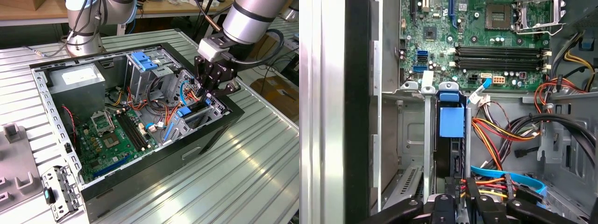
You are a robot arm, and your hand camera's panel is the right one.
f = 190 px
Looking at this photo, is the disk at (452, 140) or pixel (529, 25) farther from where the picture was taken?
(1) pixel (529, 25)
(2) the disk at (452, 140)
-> (1)
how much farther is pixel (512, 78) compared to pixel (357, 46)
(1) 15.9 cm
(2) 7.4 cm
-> (1)
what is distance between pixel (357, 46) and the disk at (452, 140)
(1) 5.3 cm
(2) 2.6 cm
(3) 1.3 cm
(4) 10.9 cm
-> (4)
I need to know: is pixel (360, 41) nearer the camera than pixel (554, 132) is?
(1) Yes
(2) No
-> (1)
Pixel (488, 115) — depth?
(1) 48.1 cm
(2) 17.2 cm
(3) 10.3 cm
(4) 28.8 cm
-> (4)
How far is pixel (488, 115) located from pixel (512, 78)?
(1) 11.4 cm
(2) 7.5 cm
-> (2)
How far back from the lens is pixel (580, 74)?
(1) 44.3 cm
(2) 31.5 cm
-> (2)
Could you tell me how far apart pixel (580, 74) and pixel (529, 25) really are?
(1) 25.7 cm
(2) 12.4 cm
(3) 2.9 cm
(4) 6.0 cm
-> (2)
